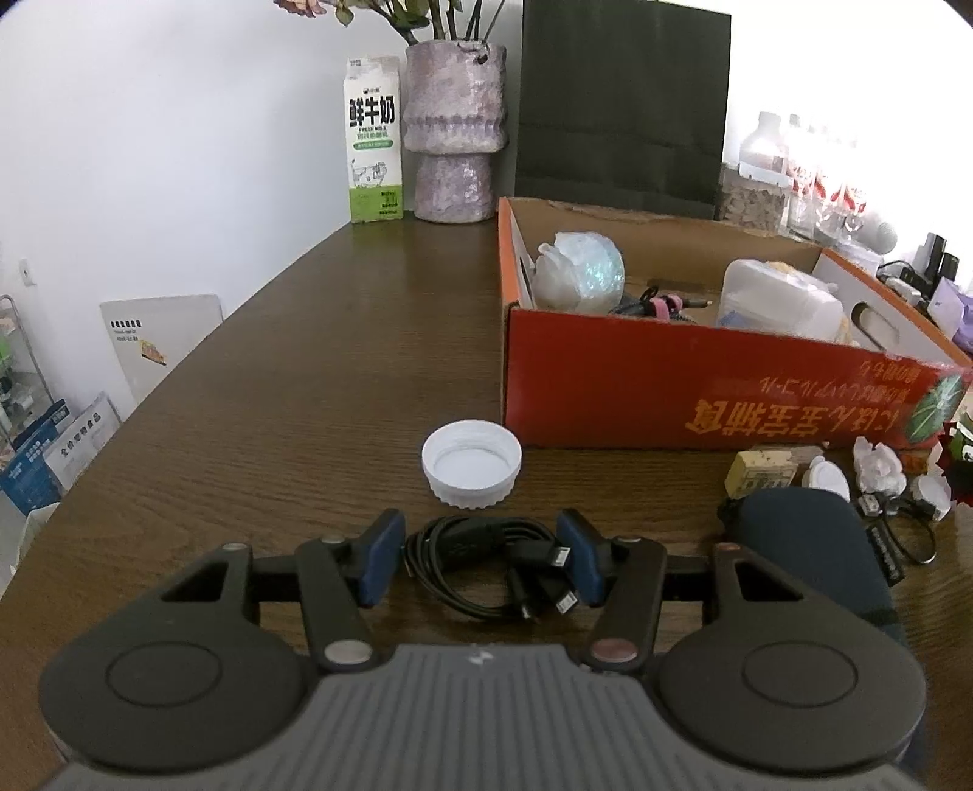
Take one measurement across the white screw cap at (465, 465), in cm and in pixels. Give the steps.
Real span ≈ 4.0 cm
Edge pixels: (421, 465), (521, 465)
Apparent span = 521 − 421 = 100 px
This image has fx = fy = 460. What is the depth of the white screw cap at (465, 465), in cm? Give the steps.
Depth = focal length × real span / apparent span = 460 × 4.0 / 100 = 18.4 cm
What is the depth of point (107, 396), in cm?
99.0
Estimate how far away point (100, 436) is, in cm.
96.0
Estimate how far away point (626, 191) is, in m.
0.488
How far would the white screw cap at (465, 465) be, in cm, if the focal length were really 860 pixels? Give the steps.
Depth = focal length × real span / apparent span = 860 × 4.0 / 100 = 34.4 cm
